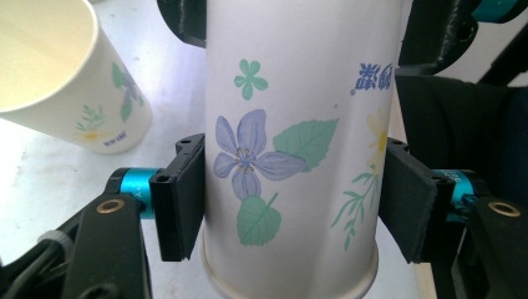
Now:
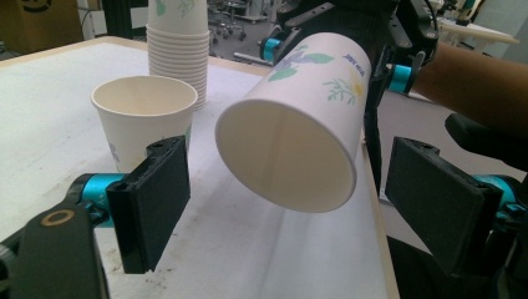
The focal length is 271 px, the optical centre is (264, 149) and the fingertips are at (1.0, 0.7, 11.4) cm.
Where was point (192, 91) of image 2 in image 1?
[81, 3]
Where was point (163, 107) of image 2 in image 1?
[71, 40]
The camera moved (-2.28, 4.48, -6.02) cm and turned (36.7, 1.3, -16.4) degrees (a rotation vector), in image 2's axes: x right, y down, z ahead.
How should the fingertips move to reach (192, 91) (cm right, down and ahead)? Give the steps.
Match in image 1: (81, 3)
Lens distortion: small
Without the rotation = (81, 3) rotated by (-36.7, -1.3, 16.4) degrees = (120, 147)
Parallax in x = 120 - 192 = -72 px
Pixels from centre = 120 - 264 = -144 px
Depth = (focal length · move right - pixels from centre · move ahead) / parallax = (271 · (-2.28) - (-144) · (-6.02)) / (-72) = (-617.88 - 866.88) / (-72) = -1484.76 / (-72) = 20.6 cm
Right of the camera = (x - centre x) · depth / focal length = (192 - 264) · 20.6 / 271 = -5.5 cm
Down from the camera = (y - centre y) · depth / focal length = (91 - 149) · 20.6 / 271 = -4.4 cm
From the fingertips = (right, down, depth) - fingertips = (-5.5, -4.4, 20.6) - (1.0, 0.7, 11.4) = (-6.5, -5.1, 9.2) cm
If I closed now, would that point be between the fingertips? no
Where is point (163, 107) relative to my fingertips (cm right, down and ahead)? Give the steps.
Match in image 1: (71, 40)
Lens distortion: small
Without the rotation = (71, 40) rotated by (-36.7, -1.3, 16.4) degrees = (92, 171)
Parallax in x = 92 - 163 = -71 px
Pixels from centre = 92 - 264 = -172 px
Depth = (focal length · move right - pixels from centre · move ahead) / parallax = (271 · (-2.28) - (-172) · (-6.02)) / (-71) = (-617.88 - 1035.44) / (-71) = -1653.32 / (-71) = 23.3 cm
Right of the camera = (x - centre x) · depth / focal length = (163 - 264) · 23.3 / 271 = -8.7 cm
Down from the camera = (y - centre y) · depth / focal length = (107 - 149) · 23.3 / 271 = -3.6 cm
From the fingertips = (right, down, depth) - fingertips = (-8.7, -3.6, 23.3) - (1.0, 0.7, 11.4) = (-9.7, -4.3, 11.9) cm
If I closed now, would that point be between the fingertips? no
